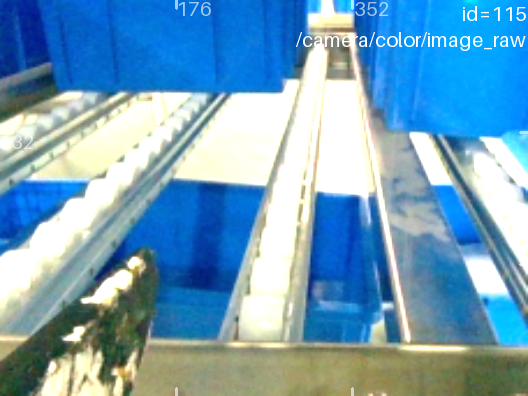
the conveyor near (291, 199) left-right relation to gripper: left
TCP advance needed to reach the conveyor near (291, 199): 248 mm
